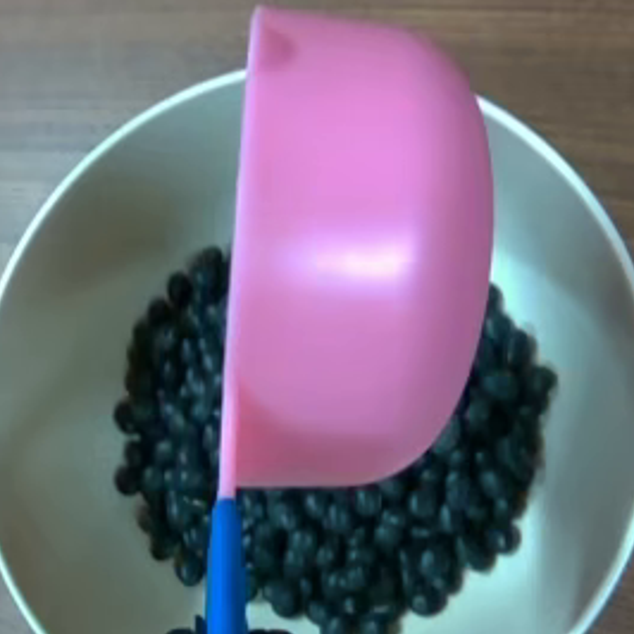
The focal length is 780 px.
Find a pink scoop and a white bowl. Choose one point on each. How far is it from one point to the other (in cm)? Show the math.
Pink scoop: pixel (358, 268), depth ≈ 10.0 cm
White bowl: pixel (25, 349), depth ≈ 22.3 cm
Offset in the image plane ≈ 7.6 cm
Depth offset = 22.3 - 10.0 = 12.3 cm
Distance = √(offset in the image plane² + depth offset²) = √(7.6² + 12.3²) = 14.5 cm
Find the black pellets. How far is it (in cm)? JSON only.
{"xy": [396, 551], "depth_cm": 22.0}
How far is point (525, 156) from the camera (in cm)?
17.1
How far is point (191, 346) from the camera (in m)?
0.24
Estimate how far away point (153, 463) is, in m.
0.24
